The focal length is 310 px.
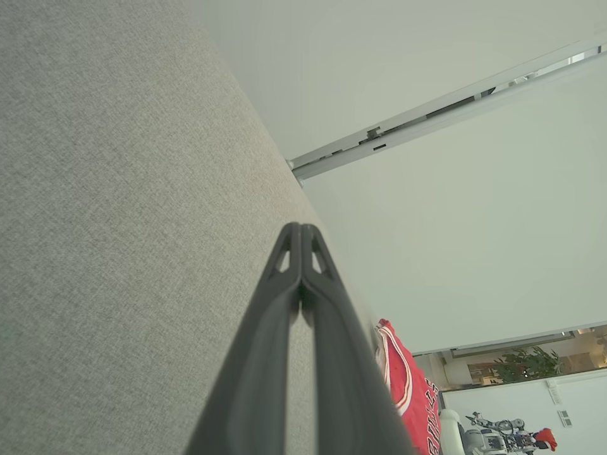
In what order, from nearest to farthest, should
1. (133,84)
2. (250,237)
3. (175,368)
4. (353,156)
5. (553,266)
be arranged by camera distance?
(175,368), (133,84), (250,237), (353,156), (553,266)

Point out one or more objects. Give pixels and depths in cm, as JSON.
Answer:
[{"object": "jersey", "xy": [406, 385], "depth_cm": 56.4}]

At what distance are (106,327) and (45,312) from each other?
0.104 ft

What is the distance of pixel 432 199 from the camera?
3.027ft

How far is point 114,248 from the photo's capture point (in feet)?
0.581

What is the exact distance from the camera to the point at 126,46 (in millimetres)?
225

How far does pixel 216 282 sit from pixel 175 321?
0.048m

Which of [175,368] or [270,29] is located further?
[270,29]

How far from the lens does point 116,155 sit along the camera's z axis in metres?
0.192

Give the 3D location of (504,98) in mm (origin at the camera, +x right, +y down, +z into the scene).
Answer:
(475, -307, 720)

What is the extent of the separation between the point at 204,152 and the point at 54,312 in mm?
175

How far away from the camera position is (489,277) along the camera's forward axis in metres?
1.079

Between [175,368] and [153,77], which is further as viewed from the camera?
[153,77]

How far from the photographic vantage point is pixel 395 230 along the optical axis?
3.323 feet

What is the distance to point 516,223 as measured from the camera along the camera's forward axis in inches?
36.69

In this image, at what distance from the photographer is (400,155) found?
0.850m

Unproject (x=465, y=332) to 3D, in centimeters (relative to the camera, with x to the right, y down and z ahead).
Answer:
(65.2, 42.2, 126.0)

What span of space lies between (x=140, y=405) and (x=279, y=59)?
29.32 inches
